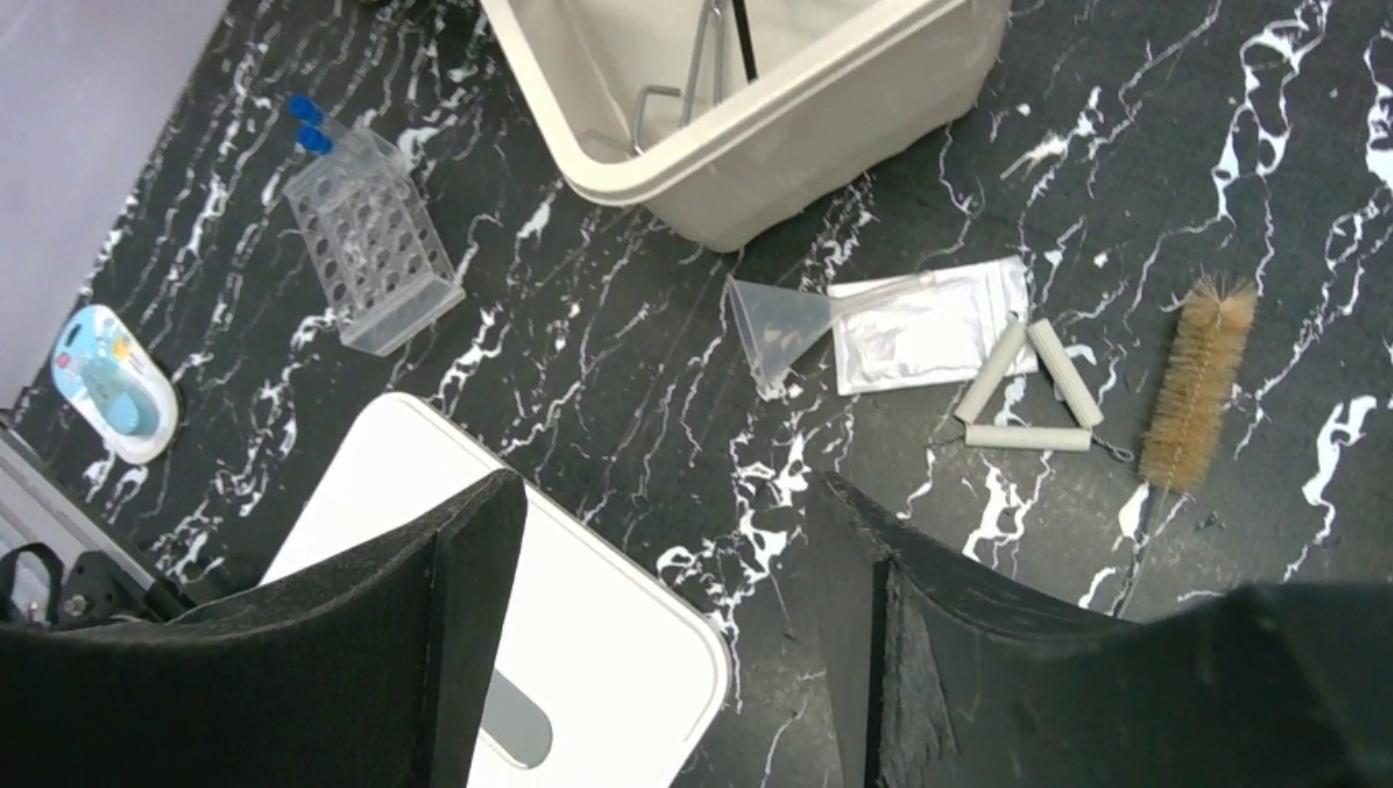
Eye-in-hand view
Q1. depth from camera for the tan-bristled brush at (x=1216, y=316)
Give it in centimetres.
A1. I'd say 31 centimetres.

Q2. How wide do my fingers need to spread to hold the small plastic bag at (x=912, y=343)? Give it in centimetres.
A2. Best guess: 5 centimetres.

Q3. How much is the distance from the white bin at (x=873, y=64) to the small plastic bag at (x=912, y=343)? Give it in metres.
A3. It comes to 0.14 metres.

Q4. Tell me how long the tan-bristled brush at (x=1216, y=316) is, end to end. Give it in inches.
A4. close to 4 inches

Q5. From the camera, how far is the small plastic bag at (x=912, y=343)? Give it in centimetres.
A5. 37 centimetres.

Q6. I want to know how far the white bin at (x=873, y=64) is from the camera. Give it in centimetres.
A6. The depth is 27 centimetres.

